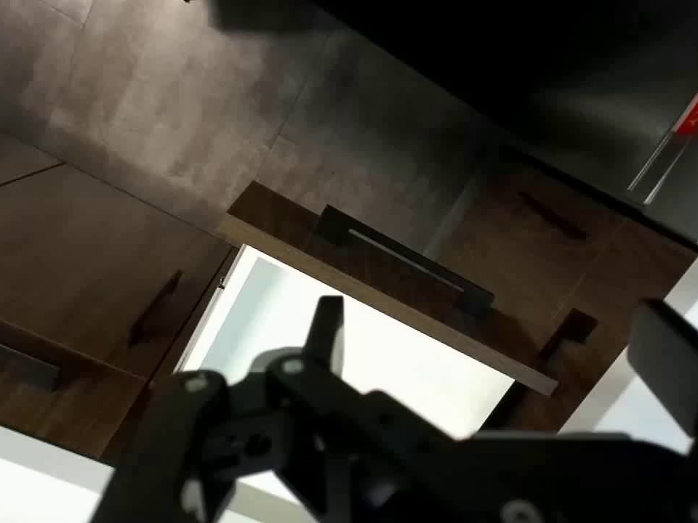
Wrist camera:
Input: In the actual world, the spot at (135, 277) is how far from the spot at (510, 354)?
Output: roughly 664 mm
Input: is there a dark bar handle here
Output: yep
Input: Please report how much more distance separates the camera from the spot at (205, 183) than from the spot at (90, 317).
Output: roughly 528 mm
